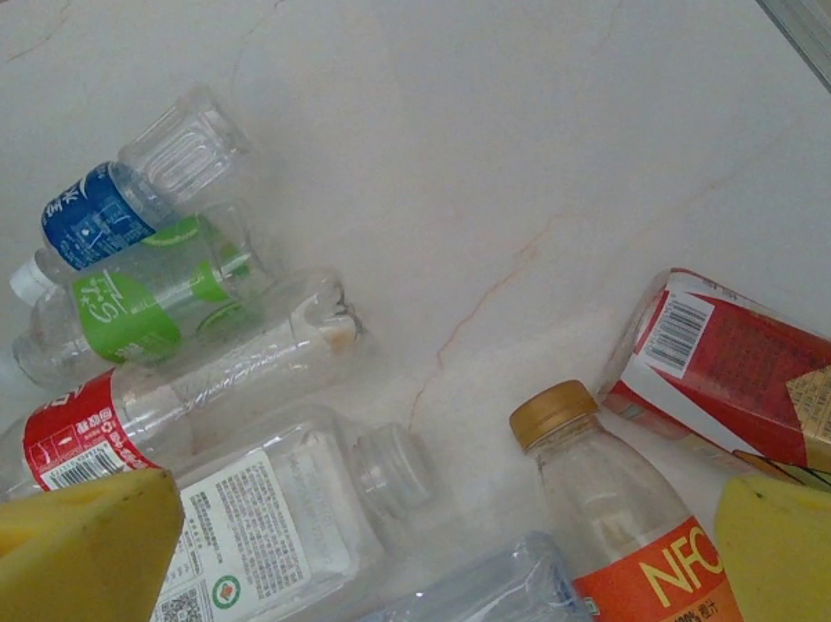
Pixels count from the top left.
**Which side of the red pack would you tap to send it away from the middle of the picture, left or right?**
Left

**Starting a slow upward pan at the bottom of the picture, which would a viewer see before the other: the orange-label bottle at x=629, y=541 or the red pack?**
The orange-label bottle

